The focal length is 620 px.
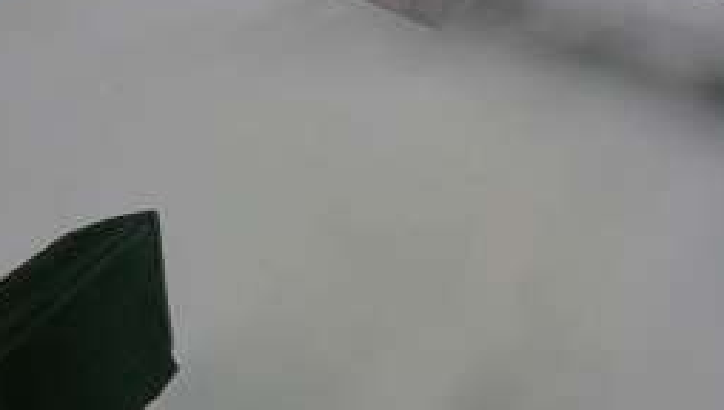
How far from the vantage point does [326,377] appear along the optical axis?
22.2 cm

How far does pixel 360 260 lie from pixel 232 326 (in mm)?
59

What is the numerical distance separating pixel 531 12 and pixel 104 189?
30.3 centimetres

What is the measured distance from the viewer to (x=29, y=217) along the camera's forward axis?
266mm

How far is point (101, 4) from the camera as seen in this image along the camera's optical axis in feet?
1.279

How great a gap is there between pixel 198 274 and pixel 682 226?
223 mm

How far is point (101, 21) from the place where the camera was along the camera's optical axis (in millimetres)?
376

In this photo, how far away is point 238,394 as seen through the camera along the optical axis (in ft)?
0.704

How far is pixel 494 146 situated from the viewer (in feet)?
1.050

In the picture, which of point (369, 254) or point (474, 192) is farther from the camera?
point (474, 192)

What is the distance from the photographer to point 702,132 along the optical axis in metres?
0.344

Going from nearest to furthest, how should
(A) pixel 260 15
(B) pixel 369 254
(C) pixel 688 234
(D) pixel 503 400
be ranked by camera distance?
(D) pixel 503 400
(B) pixel 369 254
(C) pixel 688 234
(A) pixel 260 15

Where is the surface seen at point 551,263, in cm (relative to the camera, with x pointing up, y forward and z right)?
(-2.6, 26.6, 8.3)

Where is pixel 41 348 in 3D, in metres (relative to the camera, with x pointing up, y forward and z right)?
(-0.015, 0.067, -0.034)

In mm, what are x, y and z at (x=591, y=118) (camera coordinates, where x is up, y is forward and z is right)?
(49, 344, 131)

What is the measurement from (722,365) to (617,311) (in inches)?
1.75

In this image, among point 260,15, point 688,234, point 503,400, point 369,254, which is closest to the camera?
point 503,400

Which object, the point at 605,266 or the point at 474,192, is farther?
the point at 474,192

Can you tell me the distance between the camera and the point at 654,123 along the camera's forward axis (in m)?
0.346

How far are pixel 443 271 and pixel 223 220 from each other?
0.097 m

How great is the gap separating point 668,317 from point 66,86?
0.310 metres

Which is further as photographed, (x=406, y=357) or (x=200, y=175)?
(x=200, y=175)

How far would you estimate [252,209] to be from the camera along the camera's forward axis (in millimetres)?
277
